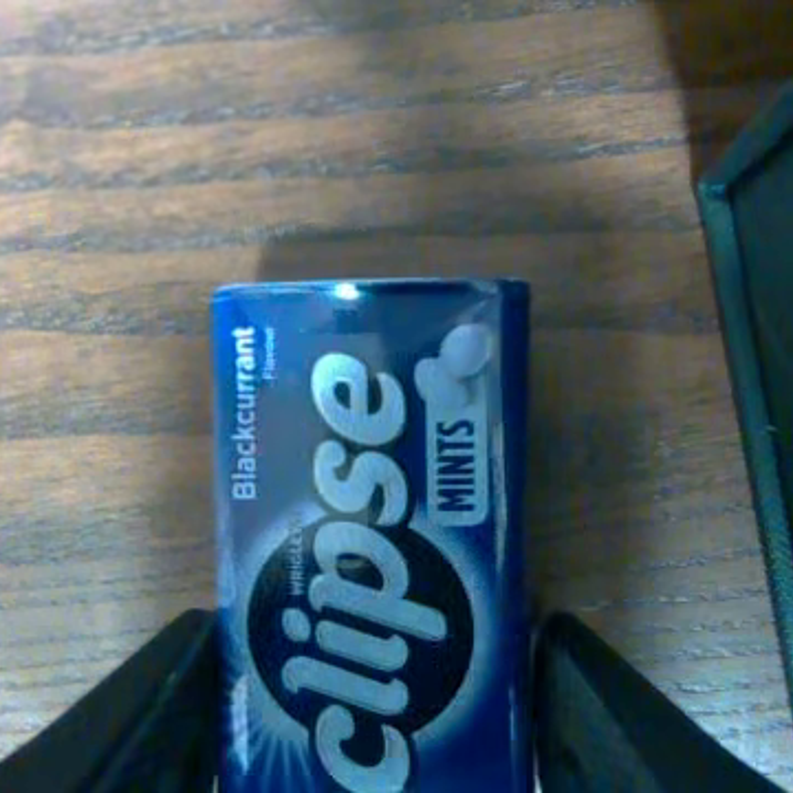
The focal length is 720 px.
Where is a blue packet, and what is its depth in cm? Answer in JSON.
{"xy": [371, 371], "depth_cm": 8.3}
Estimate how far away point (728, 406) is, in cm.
10.1
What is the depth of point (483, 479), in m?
0.081
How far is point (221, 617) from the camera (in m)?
0.085
